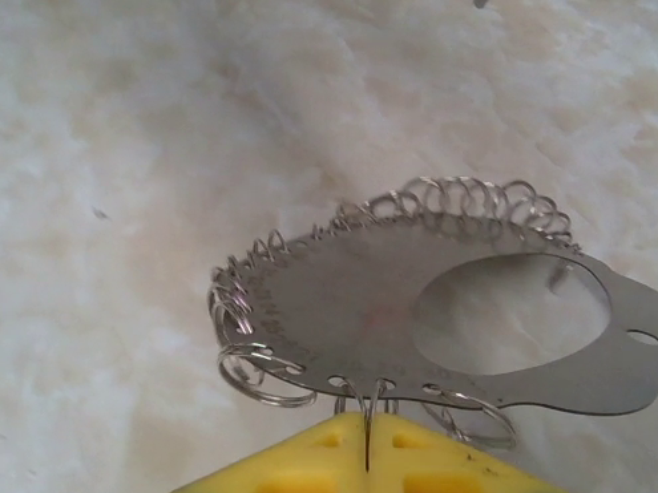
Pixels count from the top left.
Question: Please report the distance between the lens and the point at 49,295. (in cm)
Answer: 20.8 centimeters.

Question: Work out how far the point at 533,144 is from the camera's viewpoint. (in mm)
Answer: 277 millimeters.

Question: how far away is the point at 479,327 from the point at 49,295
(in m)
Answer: 0.170 meters.

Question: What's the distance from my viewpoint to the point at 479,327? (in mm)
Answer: 213 millimeters.

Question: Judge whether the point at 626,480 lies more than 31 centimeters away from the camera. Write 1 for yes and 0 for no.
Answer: 0

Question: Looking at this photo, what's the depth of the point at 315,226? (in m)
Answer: 0.225 meters.

